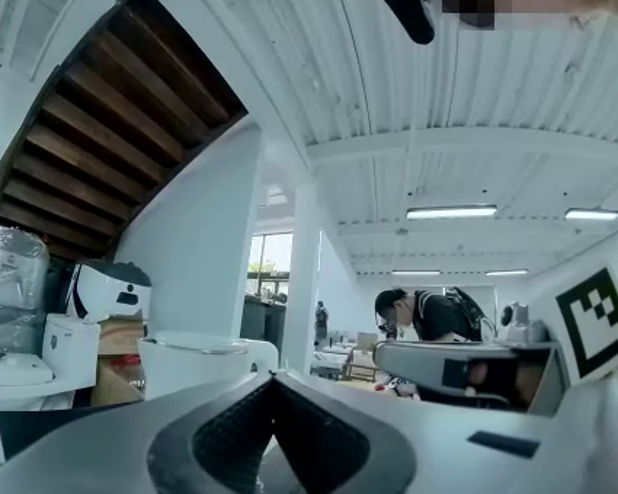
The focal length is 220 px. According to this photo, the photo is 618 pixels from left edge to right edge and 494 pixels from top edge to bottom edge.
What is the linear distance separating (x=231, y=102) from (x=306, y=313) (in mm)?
2048

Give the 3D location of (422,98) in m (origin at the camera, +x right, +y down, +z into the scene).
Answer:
(1.006, -1.271, 1.648)

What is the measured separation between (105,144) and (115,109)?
301 mm

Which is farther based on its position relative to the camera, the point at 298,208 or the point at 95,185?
the point at 298,208

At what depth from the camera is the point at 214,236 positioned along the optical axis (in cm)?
150.7

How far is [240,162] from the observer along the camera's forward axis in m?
1.701

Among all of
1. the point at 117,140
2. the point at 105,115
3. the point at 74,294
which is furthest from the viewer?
the point at 117,140

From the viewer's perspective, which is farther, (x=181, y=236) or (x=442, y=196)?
(x=442, y=196)

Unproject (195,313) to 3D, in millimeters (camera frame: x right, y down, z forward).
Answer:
(-771, 456, 1333)

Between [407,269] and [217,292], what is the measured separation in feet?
12.577

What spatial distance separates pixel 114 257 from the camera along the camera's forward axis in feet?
6.316

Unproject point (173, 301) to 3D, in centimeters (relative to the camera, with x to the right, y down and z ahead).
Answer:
(-101.1, 41.0, 142.3)

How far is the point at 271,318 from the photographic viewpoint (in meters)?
2.068

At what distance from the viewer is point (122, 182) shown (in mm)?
1536

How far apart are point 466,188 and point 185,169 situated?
3398mm

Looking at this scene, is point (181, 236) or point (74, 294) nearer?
point (74, 294)

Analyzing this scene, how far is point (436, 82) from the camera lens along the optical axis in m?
1.484

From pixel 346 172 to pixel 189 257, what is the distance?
2.047 m

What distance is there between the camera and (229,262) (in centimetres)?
139.2

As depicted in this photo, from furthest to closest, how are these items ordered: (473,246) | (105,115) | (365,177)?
1. (473,246)
2. (365,177)
3. (105,115)

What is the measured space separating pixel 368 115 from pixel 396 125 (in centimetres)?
29.9

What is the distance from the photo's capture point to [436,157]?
2.269 m

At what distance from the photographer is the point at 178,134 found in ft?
5.227
